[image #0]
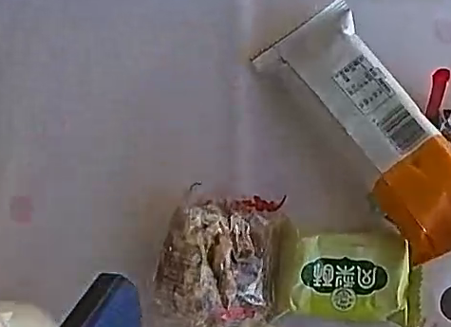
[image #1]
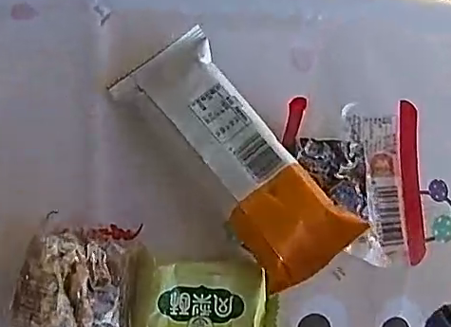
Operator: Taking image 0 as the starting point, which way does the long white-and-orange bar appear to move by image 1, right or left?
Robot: left
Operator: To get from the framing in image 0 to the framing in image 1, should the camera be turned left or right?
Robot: right
